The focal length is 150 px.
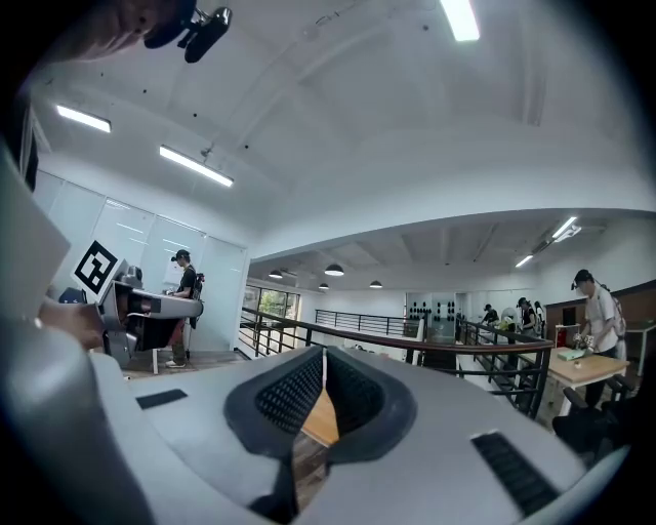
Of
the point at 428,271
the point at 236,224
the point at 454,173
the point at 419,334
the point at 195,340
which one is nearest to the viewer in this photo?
the point at 454,173

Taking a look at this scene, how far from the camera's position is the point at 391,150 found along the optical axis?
1.761m

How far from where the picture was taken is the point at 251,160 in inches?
93.46

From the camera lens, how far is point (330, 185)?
2.369 meters

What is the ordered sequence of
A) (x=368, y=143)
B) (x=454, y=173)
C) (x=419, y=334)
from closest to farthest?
(x=454, y=173), (x=368, y=143), (x=419, y=334)

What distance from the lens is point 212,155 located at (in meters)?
2.116

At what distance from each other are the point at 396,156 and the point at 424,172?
20.72 inches

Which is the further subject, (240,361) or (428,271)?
(428,271)

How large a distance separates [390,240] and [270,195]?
3.894 m

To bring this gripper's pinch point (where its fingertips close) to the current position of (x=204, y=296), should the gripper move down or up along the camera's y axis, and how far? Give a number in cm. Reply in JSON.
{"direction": "down", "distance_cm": 48.5}

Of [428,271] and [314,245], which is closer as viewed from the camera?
[314,245]

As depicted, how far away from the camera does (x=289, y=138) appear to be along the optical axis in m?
2.040

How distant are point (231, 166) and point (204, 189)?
819mm

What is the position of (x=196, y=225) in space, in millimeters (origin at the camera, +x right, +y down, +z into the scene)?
(-2626, -899, 2517)

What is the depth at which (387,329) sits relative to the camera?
22.152ft

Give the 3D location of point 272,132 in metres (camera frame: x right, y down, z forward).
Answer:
(-0.870, -2.175, 1.916)

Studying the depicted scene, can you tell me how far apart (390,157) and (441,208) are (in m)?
1.088

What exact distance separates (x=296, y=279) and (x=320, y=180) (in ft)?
15.130

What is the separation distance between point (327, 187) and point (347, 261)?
5.041 meters

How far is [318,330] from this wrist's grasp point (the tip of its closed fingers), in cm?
192.2

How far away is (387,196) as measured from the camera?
65.52 inches

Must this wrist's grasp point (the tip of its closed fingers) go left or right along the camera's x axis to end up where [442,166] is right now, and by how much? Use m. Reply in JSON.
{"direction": "right", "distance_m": 1.285}

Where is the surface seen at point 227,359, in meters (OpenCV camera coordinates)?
(-1.884, 1.692, 2.392)

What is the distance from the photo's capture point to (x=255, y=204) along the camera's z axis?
349.3 centimetres

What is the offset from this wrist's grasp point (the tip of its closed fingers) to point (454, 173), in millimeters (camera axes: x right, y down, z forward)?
(1352, -1065, 1100)

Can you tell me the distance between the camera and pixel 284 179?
9.451 feet

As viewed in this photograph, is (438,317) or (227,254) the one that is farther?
(438,317)
